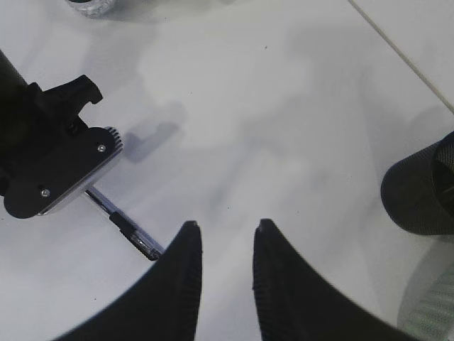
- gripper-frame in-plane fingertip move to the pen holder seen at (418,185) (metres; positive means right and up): [0.16, -0.06]
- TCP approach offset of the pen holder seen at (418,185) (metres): 0.14
